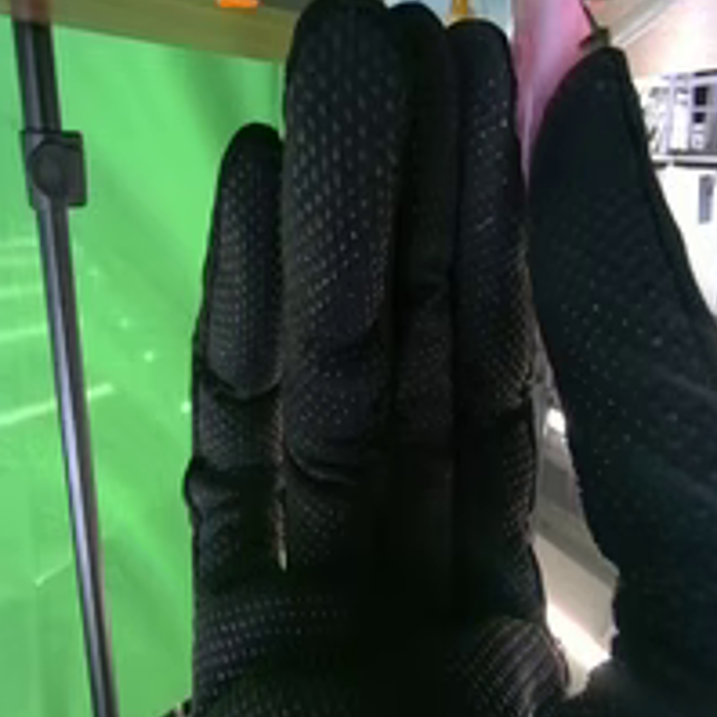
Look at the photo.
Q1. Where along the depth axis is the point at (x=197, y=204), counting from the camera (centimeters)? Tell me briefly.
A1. In camera coordinates, the point at (x=197, y=204) has a depth of 108.2 centimeters.

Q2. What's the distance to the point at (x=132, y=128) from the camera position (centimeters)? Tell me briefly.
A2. Seen from the camera, the point at (x=132, y=128) lies at a depth of 95.8 centimeters.

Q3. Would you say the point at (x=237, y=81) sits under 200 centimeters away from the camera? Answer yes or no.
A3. Yes

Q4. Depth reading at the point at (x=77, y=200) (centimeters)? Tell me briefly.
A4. The point at (x=77, y=200) sits 30.4 centimeters from the camera.

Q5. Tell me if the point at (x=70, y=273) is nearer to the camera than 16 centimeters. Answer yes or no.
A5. No

